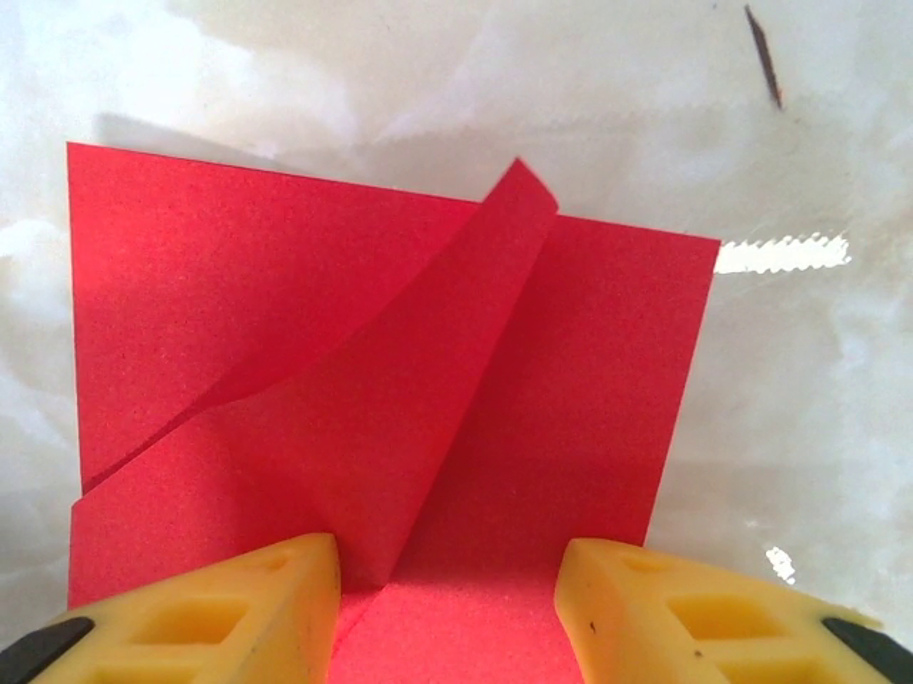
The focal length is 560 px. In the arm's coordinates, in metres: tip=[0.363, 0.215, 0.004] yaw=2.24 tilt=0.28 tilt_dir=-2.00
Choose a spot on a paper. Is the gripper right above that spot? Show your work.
Paper: pixel (435, 381)
Where the gripper would land: (460, 559)
Gap right in the picture ≈ -0.003 m
Gap up in the picture ≈ 0.032 m
Picture right, in the arm's axes = (cos(yaw), sin(yaw)) = (cos(2.24), sin(2.24)) = (-0.620, 0.784)
Picture up, in the arm's axes = (-sin(yaw), cos(yaw)) = (-0.784, -0.620)
Move = gap right * picture right + gap up * picture up = -0.003 * (-0.620, 0.784) + 0.032 * (-0.784, -0.620) = (-0.023, -0.022) m
New position = tip + move = (0.363, 0.215) + (-0.023, -0.022) = (0.340, 0.193) m
Distance to move = sqrt((-0.023)^2 + (-0.022)^2) = 0.032 m
Lined up (within 0.02 m)? 0.032 >= 0.02, so no
